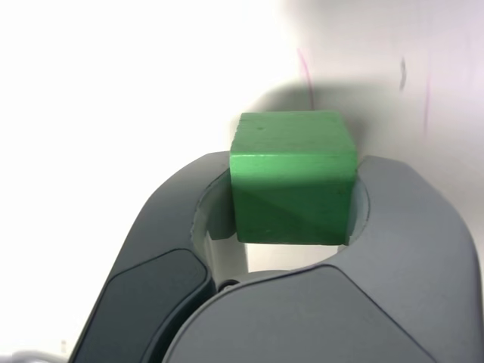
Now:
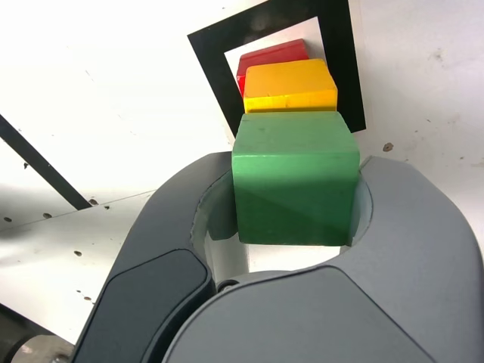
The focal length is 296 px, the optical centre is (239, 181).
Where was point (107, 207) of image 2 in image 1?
out of view
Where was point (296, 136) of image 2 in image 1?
moved
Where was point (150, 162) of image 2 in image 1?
out of view
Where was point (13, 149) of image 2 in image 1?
out of view
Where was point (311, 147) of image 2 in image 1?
moved
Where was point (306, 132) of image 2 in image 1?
moved
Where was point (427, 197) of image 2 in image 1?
on the gripper
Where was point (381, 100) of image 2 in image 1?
out of view
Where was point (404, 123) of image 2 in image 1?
out of view
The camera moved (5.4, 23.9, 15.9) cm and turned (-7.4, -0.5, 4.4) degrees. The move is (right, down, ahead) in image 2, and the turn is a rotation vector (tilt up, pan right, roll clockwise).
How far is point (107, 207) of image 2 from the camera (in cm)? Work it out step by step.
In image 1: out of view, so can't triangulate
Depth by eye ≈ 30.1 cm
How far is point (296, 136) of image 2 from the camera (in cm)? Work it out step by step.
In image 1: it moved, so can't triangulate
Depth by eye ≈ 9.7 cm
